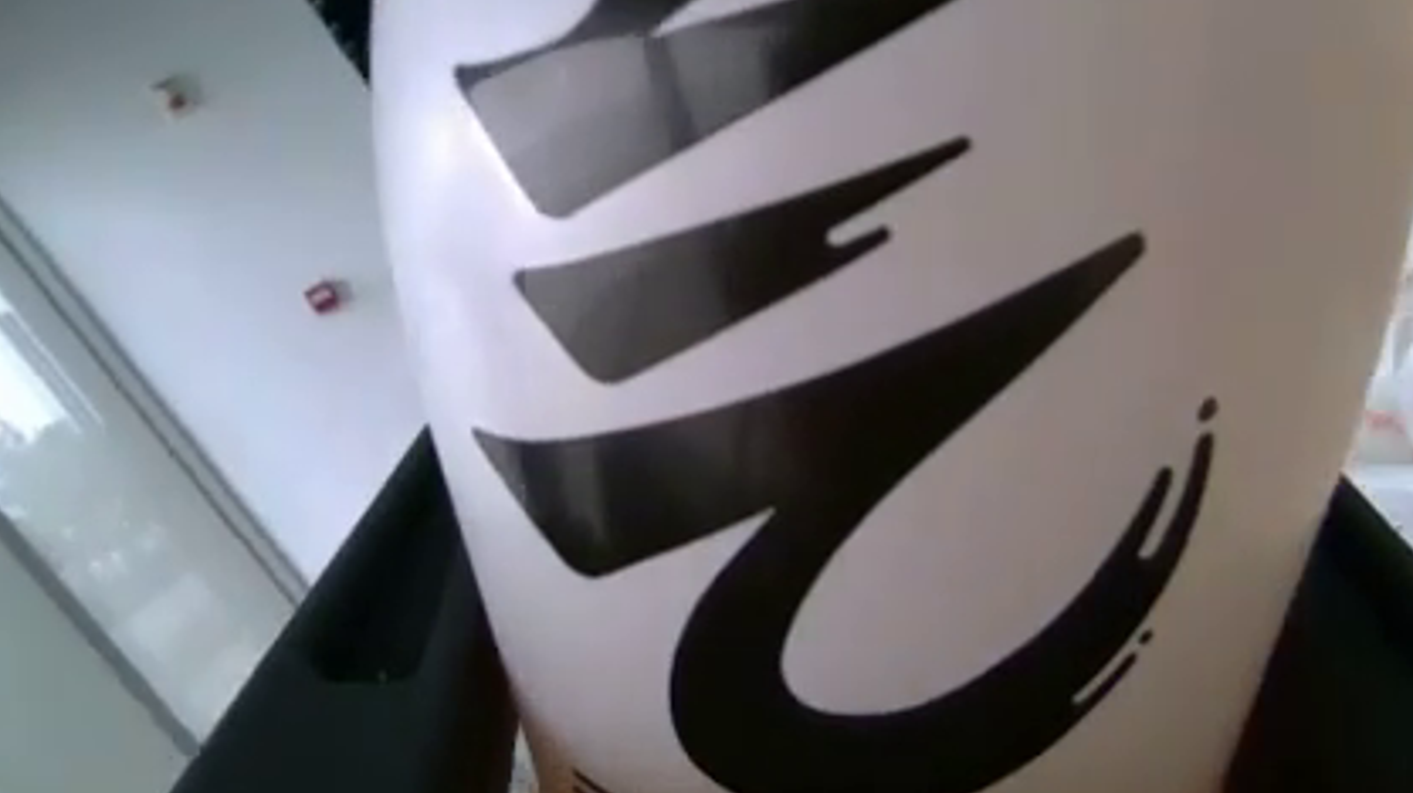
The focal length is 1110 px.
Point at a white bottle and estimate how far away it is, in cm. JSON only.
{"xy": [909, 72], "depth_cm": 5.5}
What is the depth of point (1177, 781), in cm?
7.9
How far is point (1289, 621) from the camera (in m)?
0.085
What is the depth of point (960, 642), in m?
0.068
